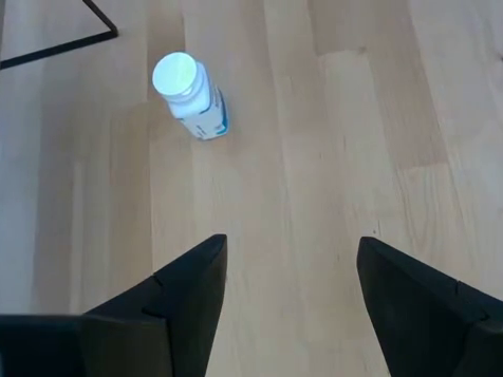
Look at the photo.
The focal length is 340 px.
Operator: Can u tell how long the white bottle is
Robot: 8.7 centimetres
Operator: How wide must the gripper open to fit around the white bottle?
Robot: 4.2 centimetres
Operator: Find the depth of the white bottle.
Robot: 27.1 centimetres
